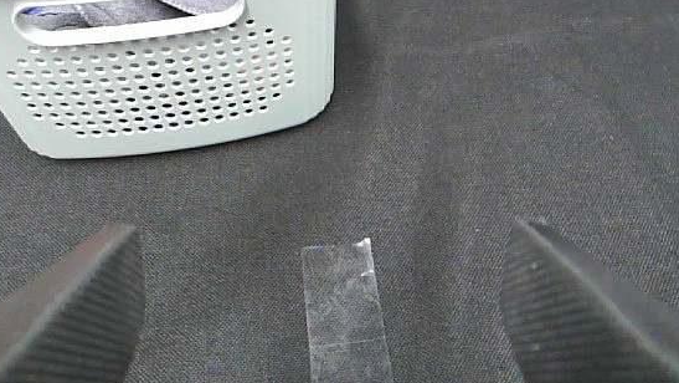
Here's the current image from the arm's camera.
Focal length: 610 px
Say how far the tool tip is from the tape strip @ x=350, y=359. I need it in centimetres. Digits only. 25.2
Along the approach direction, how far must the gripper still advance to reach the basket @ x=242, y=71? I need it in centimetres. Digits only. 26.7
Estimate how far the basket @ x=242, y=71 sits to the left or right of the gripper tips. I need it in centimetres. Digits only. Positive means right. -4.6
